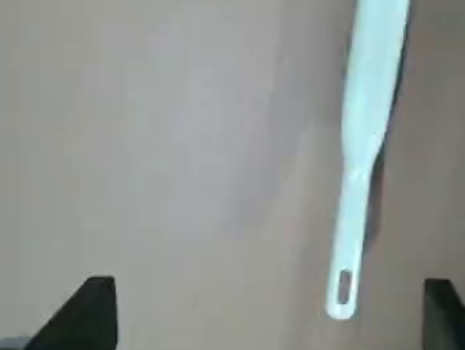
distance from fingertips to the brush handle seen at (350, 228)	10.7 in.
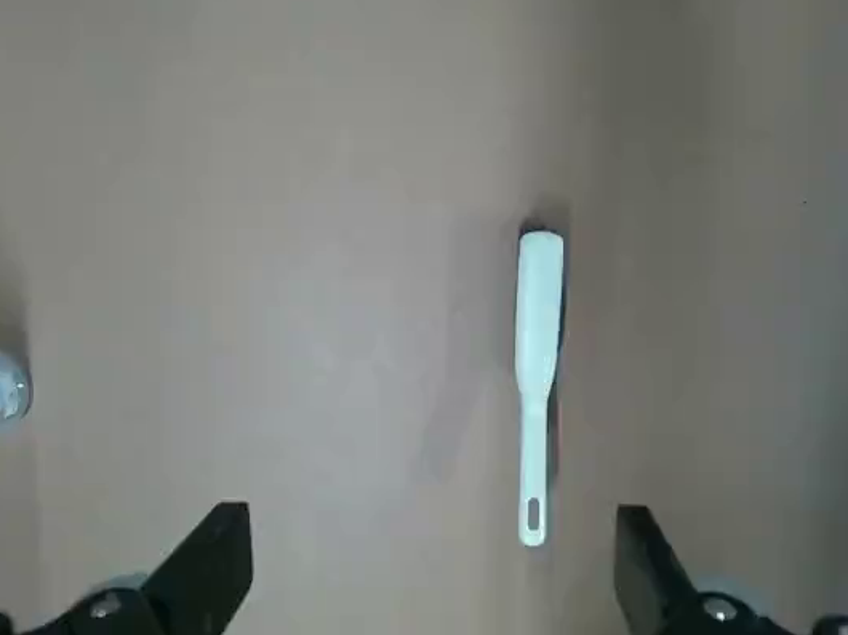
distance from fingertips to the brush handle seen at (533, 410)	15.9 in.
